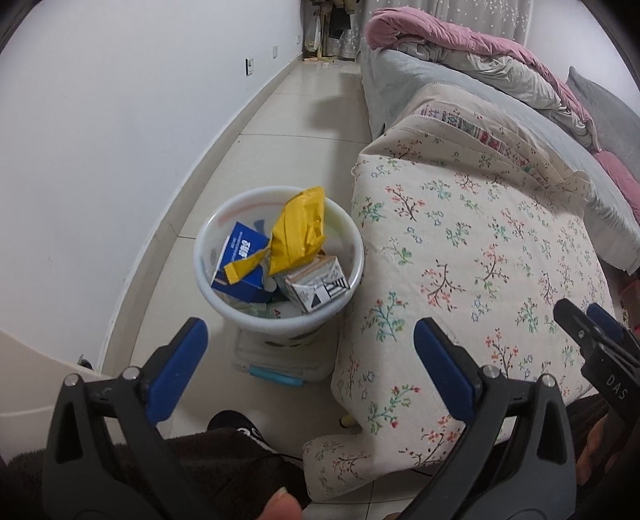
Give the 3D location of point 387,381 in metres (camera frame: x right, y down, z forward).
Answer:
(0.063, 0.106, 0.175)

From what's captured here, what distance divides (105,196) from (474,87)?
0.751 metres

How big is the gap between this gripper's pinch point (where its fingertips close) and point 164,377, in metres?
0.083

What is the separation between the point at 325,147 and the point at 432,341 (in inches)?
37.63

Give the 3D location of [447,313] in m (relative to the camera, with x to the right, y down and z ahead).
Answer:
(0.132, 0.059, 0.207)

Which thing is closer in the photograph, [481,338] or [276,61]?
[481,338]

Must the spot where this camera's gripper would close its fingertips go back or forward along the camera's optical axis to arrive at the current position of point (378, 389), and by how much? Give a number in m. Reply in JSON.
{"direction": "forward", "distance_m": 0.043}

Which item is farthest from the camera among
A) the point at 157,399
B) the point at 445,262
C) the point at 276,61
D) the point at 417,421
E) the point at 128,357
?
the point at 276,61

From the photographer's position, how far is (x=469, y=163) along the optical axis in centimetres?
32.8

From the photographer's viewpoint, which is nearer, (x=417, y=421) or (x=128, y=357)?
(x=417, y=421)

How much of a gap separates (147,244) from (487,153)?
74.1cm

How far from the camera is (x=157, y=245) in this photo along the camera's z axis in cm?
55.1

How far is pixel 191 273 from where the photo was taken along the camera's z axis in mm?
581

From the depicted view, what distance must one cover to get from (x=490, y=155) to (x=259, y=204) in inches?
15.22

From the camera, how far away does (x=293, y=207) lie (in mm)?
279

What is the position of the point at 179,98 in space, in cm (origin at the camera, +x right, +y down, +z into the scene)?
(-36.4, -42.7, 51.8)

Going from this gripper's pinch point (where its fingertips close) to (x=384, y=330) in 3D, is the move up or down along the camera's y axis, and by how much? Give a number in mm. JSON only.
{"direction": "down", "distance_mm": 34}

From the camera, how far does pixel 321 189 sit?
0.303 m

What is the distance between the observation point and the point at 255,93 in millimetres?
1063

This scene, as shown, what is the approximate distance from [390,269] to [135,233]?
1.799 feet

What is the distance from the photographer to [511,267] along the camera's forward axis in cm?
23.9

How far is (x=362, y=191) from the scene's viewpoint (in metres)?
0.310

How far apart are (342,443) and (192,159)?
0.795m

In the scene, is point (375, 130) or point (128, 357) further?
point (375, 130)

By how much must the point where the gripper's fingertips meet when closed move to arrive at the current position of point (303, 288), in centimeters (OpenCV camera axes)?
(-0.6, -0.3, 8.2)

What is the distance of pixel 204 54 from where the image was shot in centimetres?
54.8

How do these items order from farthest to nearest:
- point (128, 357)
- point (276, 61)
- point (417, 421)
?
point (276, 61) > point (128, 357) > point (417, 421)
